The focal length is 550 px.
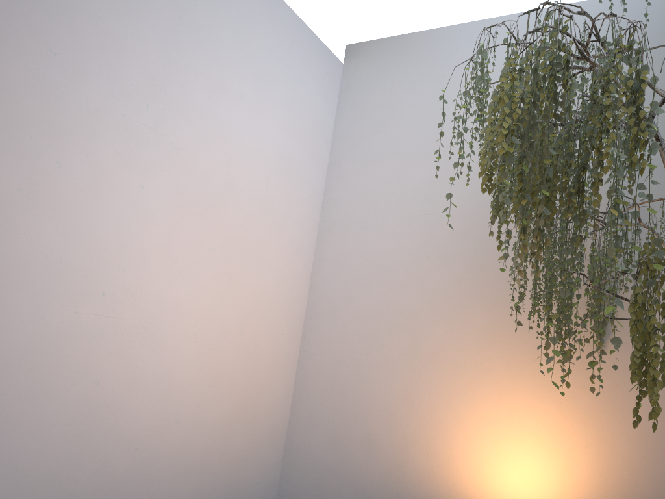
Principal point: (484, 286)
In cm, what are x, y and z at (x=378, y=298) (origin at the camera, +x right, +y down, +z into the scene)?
(-67, 8, 341)

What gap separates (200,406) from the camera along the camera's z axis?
2.78 meters

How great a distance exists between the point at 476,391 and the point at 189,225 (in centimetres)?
173

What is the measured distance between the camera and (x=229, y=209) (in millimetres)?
2957

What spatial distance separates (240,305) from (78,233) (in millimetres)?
931

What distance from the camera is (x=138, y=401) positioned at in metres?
2.46

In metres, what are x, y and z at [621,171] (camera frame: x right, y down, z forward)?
(0.35, -0.30, 1.42)

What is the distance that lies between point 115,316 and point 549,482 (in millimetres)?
2186

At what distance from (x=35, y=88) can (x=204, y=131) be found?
2.56 ft

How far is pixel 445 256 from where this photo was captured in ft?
10.9

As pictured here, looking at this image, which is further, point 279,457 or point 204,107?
point 279,457

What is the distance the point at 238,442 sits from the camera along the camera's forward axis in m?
3.02

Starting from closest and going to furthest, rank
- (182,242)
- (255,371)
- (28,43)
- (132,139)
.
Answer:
1. (28,43)
2. (132,139)
3. (182,242)
4. (255,371)

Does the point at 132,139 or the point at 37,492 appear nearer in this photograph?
the point at 37,492

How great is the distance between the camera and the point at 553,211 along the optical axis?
168 centimetres

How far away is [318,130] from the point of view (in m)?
3.68

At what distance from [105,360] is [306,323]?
1.30 m

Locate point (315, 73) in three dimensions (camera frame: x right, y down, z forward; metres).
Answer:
(-1.17, -1.42, 3.64)

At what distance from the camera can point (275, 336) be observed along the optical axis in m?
3.30

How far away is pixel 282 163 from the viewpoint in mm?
3346

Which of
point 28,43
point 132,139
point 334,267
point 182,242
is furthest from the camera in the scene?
point 334,267

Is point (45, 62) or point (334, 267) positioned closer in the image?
point (45, 62)

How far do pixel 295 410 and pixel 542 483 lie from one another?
1.62 metres
